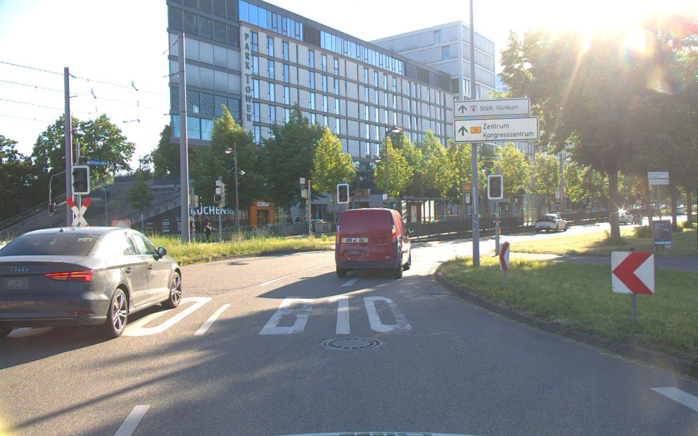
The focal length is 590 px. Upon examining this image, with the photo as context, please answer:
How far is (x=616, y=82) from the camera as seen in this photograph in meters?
22.0

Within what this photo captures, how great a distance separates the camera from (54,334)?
6549 mm

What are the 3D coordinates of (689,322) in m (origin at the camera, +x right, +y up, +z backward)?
(4.19, -1.29, -7.35)

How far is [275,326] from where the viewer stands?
28.3 ft

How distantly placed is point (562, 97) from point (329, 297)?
15937 millimetres

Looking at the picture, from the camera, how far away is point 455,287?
485 inches

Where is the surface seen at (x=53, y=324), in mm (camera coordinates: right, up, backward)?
(-3321, -1155, -6484)

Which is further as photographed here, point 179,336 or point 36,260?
point 179,336

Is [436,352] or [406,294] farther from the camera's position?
[406,294]

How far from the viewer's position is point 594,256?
70.6 feet

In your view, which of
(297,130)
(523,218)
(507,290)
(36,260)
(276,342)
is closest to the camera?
(36,260)

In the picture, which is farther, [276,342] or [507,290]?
[507,290]

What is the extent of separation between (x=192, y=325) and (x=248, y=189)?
48678 mm

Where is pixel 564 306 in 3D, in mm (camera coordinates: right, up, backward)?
(3082, -1293, -8636)

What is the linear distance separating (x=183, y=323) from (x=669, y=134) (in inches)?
805

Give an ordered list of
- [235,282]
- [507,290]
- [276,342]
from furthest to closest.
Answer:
[235,282] → [507,290] → [276,342]

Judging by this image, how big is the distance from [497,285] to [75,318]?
756 centimetres

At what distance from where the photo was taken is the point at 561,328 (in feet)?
25.7

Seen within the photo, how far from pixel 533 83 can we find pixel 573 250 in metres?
6.66

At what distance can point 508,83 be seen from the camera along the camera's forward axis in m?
24.4

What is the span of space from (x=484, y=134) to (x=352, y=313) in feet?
30.4

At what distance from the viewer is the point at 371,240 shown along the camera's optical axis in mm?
14751

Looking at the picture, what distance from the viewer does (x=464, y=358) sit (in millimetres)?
6599
